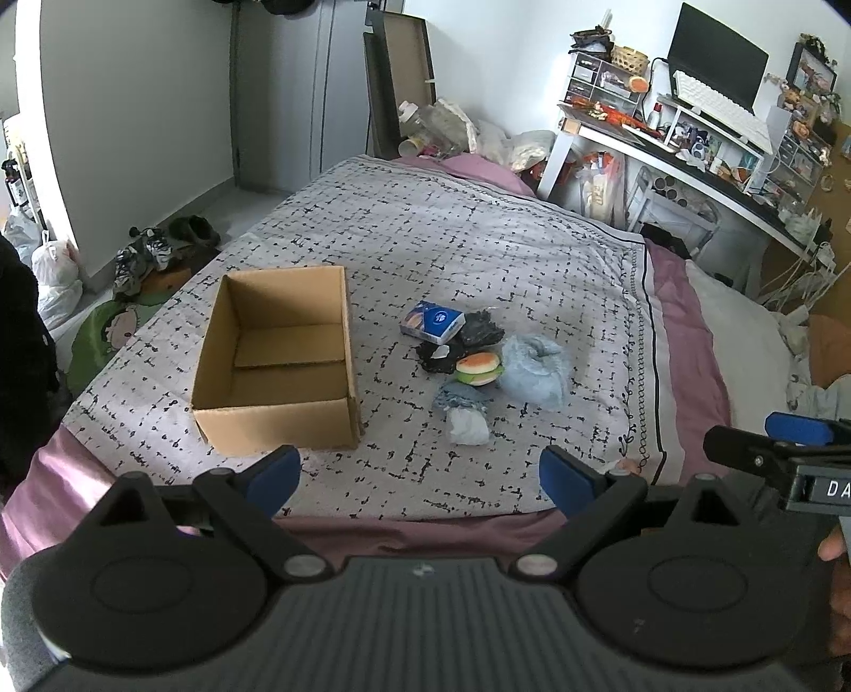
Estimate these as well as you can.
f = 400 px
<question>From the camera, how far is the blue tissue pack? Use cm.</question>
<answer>48.9</answer>
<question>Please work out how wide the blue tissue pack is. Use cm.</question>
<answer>7.0</answer>
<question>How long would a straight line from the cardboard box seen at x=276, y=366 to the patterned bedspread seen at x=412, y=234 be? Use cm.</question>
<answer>36.3</answer>
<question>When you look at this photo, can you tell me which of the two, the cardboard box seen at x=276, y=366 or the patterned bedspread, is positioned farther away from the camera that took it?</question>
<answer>patterned bedspread</answer>
